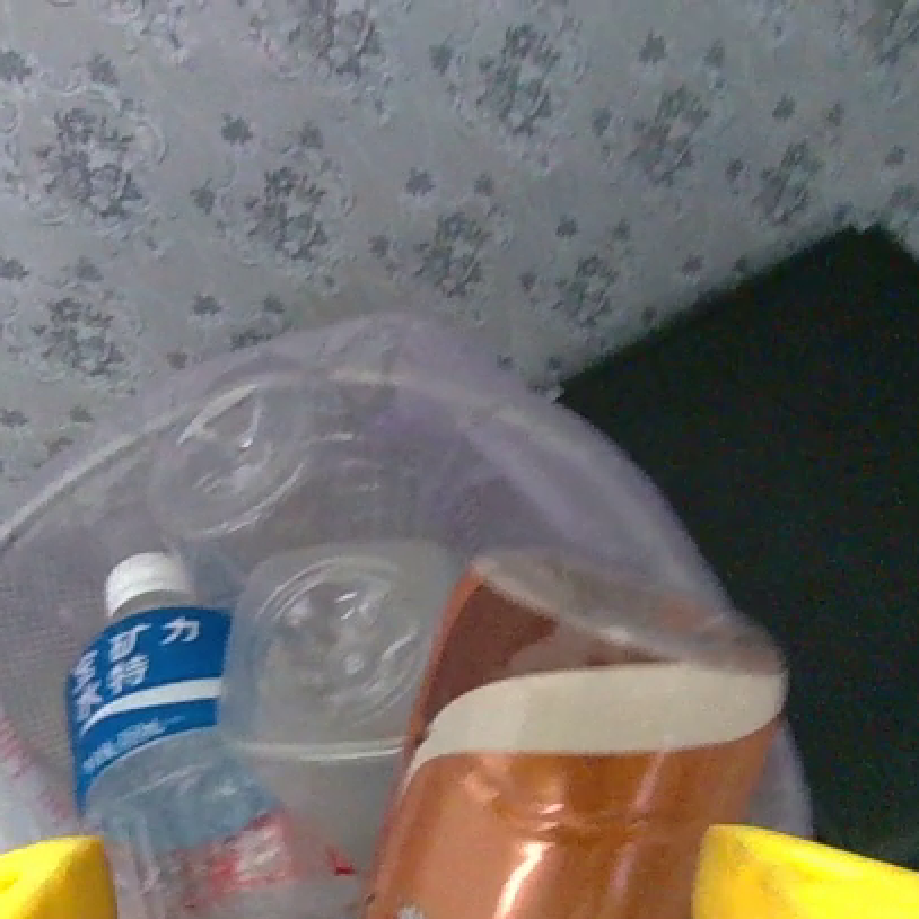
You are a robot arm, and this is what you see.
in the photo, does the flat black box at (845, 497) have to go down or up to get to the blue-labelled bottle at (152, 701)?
down
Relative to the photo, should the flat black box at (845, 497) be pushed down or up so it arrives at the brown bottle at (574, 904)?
down
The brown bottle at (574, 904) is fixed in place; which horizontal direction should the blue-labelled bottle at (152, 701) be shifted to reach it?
right
